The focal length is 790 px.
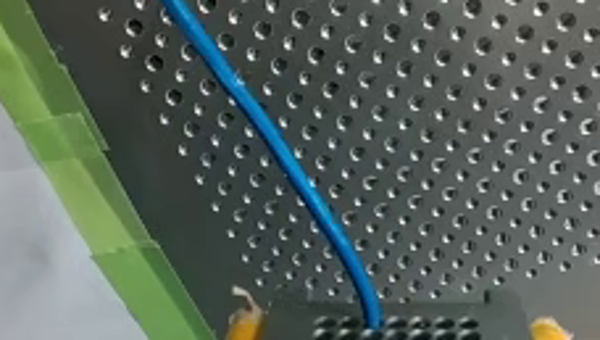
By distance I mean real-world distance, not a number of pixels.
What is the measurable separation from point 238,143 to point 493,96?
139mm

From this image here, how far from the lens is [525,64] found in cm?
38.7

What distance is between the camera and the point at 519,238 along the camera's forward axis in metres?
0.45

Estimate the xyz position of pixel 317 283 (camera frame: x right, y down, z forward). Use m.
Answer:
(0.010, 0.070, 0.488)

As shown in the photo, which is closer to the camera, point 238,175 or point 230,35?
point 230,35

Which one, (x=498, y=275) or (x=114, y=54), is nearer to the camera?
(x=114, y=54)

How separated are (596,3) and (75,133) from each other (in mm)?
278

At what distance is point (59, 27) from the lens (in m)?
0.41

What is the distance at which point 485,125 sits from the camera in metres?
0.41

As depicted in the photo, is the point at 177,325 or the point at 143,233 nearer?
the point at 143,233

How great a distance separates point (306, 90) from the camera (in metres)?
0.41

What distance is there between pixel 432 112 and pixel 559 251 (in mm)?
119

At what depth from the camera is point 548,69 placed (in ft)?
1.27

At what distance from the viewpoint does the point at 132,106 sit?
433mm

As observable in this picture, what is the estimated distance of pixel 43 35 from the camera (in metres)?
0.42

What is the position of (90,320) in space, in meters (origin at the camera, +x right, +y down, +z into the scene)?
(-0.136, 0.099, 0.533)

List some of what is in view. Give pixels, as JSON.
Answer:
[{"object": "cable", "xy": [256, 117]}]

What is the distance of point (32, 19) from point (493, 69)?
0.747 ft
